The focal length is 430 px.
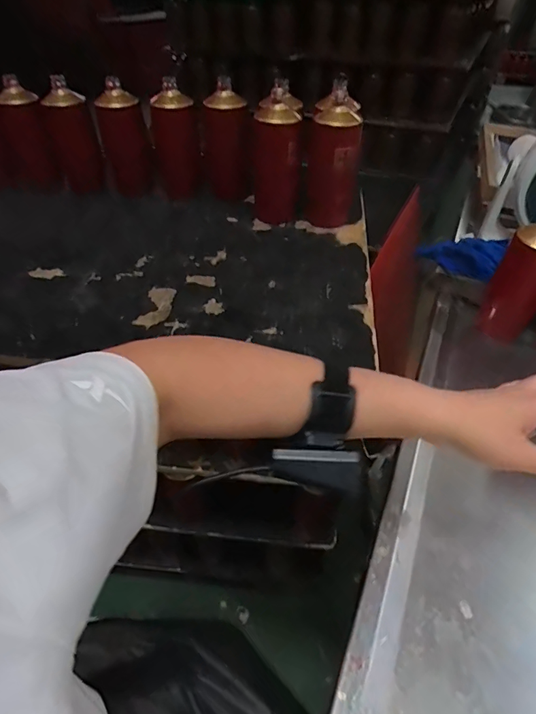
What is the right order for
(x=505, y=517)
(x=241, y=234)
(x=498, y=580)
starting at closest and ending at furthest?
(x=498, y=580)
(x=505, y=517)
(x=241, y=234)

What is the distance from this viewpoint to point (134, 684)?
1.092ft

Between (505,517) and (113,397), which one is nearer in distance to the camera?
(113,397)

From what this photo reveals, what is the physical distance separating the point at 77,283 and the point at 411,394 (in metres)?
0.503

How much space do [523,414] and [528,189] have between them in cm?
56.2

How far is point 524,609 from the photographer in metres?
0.406

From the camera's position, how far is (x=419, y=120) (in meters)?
1.513

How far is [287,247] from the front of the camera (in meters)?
0.713

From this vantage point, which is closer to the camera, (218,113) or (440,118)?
(218,113)

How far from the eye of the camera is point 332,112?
2.161ft

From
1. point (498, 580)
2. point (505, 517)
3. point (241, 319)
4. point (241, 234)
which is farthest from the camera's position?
point (241, 234)

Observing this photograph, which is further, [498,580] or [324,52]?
[324,52]

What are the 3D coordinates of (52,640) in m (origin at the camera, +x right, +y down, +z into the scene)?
(-0.082, 0.107, 0.163)

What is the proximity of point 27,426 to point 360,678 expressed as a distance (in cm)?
33.4

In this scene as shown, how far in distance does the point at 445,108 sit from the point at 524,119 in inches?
12.25

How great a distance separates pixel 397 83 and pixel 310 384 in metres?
1.548

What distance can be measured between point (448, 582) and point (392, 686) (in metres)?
0.111

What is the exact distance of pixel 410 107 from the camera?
1.475m

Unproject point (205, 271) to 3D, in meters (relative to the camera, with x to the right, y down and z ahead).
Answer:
(-0.096, -0.130, 0.655)

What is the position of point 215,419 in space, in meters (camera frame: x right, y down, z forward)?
(-0.039, 0.046, 0.316)

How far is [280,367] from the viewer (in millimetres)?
329

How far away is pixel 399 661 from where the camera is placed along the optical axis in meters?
0.368

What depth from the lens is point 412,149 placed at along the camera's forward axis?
1576mm
